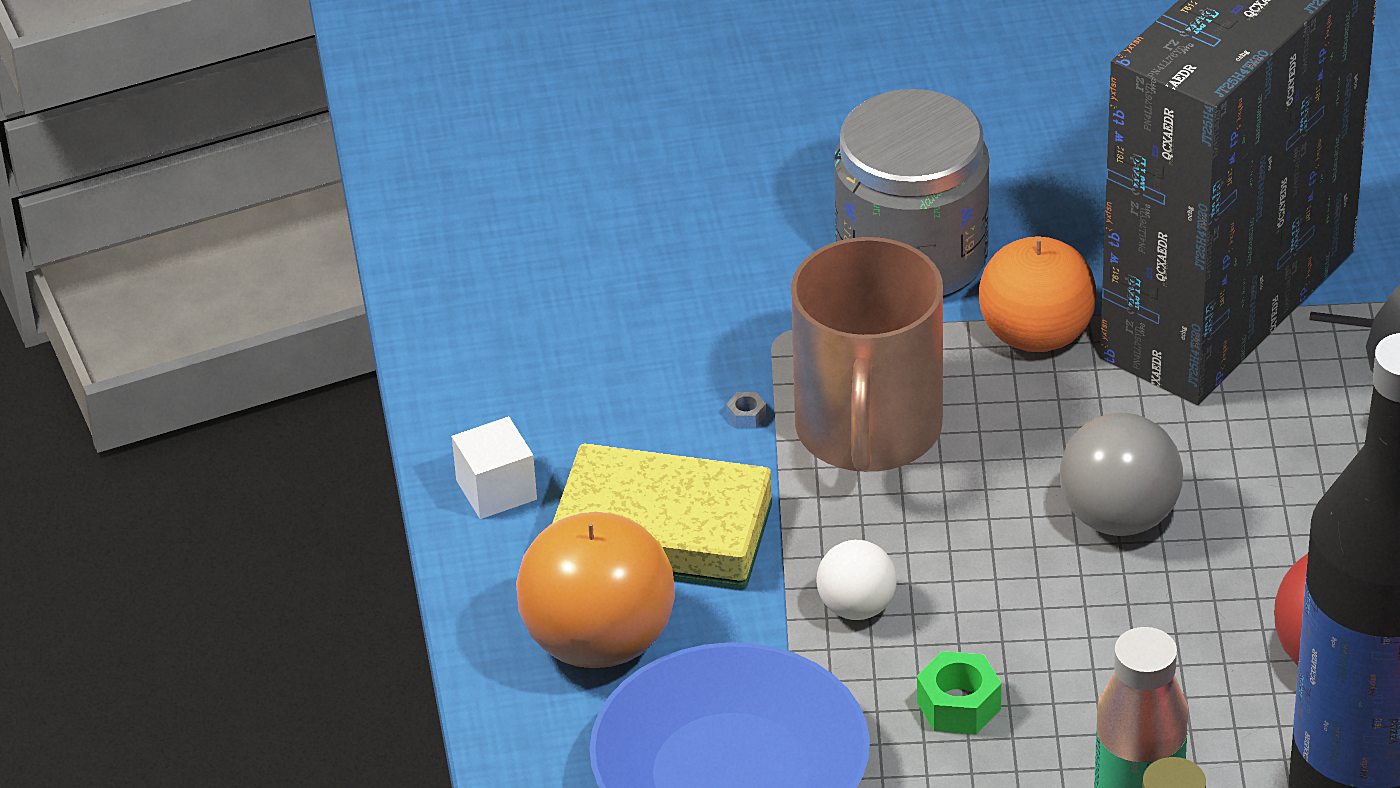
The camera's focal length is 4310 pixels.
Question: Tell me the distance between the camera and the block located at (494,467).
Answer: about 236 centimeters

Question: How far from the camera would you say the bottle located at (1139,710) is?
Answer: about 210 centimeters

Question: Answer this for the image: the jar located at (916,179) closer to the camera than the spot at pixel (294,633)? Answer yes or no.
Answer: yes

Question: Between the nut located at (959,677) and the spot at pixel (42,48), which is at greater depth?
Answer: the spot at pixel (42,48)

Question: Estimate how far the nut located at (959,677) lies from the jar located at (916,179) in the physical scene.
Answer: about 32 centimeters

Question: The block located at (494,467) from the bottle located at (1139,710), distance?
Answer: about 43 centimeters

